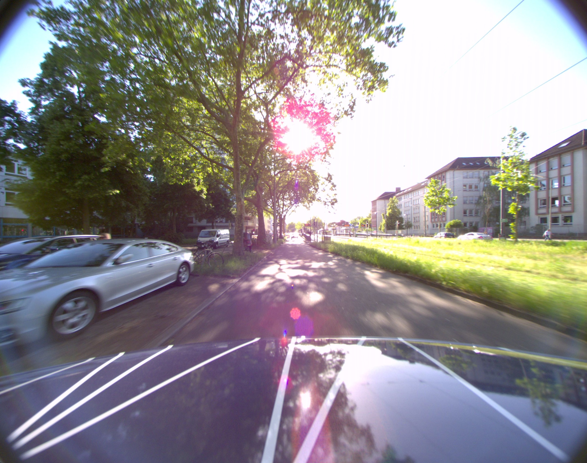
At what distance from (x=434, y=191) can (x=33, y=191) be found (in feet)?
116

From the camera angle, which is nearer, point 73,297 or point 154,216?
point 73,297

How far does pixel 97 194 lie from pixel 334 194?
20.1 m

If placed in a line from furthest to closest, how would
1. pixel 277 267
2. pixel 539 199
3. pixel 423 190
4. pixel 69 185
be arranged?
1. pixel 423 190
2. pixel 539 199
3. pixel 69 185
4. pixel 277 267

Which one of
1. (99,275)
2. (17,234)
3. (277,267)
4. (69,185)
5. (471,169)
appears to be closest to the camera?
(99,275)

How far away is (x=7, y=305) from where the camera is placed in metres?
2.49

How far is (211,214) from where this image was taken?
36713 millimetres

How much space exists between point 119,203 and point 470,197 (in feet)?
229

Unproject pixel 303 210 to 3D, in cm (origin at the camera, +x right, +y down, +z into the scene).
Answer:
(276, -725, 6296)

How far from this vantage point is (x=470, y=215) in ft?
172

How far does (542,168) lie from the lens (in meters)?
37.2

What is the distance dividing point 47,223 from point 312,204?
135 ft

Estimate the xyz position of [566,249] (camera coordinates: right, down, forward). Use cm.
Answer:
(1481, 88, 1124)

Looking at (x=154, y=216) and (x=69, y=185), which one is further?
(x=154, y=216)

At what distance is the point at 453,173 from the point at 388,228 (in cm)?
2941

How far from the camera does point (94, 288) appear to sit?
3.28 metres

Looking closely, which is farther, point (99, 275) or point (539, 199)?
point (539, 199)

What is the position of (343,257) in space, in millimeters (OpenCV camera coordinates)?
(2914, 1436, 12295)

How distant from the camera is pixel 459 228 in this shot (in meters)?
46.3

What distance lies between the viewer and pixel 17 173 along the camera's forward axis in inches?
1024

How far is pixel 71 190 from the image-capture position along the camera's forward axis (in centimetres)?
1352

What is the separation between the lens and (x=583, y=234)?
31.9 metres

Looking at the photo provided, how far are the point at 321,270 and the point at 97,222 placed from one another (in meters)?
20.8
